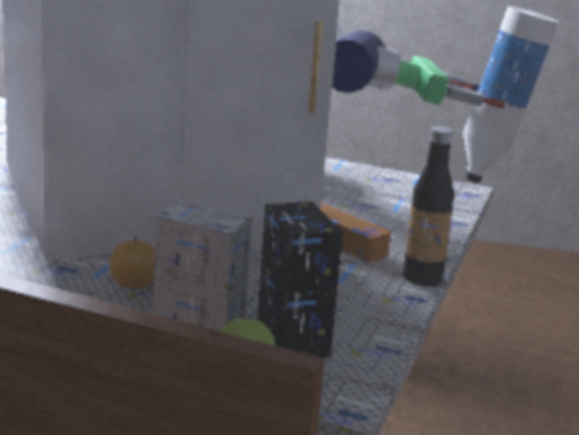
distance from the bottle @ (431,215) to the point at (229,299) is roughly 0.36 m
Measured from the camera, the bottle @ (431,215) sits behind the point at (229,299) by 0.21 m.
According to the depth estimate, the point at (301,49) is 1.32 m from the camera.
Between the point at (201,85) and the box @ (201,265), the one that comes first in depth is the box @ (201,265).
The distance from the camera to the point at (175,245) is 1.12 m.
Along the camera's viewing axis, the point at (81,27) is 1.25 m out.
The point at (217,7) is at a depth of 1.29 m.
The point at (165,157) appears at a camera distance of 1.37 m.
